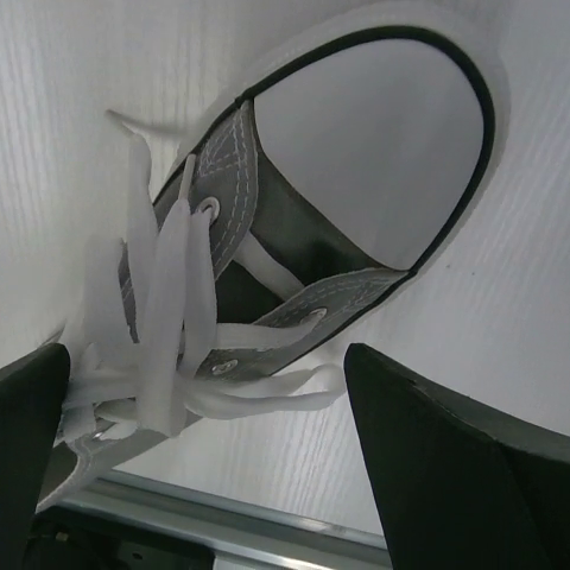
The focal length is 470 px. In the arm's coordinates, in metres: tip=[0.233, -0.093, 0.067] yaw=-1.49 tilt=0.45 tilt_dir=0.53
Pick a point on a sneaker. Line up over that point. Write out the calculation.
Sneaker: at (168, 350)
Where the gripper would land: (205, 351)
Error right in the image ≈ -0.005 m
Error up in the image ≈ 0.014 m
Image right, in the arm's axes = (cos(yaw), sin(yaw)) = (cos(-1.49), sin(-1.49)) = (0.081, -0.997)
Image up, in the arm's axes = (-sin(yaw), cos(yaw)) = (0.997, 0.081)
Move = error right × image right + error up × image up = -0.005 × (0.081, -0.997) + 0.014 × (0.997, 0.081) = (0.014, 0.006) m
Target = tip + move = (0.233, -0.093) + (0.014, 0.006) = (0.247, -0.087) m
Length of the move = √(0.014² + 0.006²) = 0.015 m
Lined up before moving (within 0.02 m)? 0.015 < 0.02, so yes
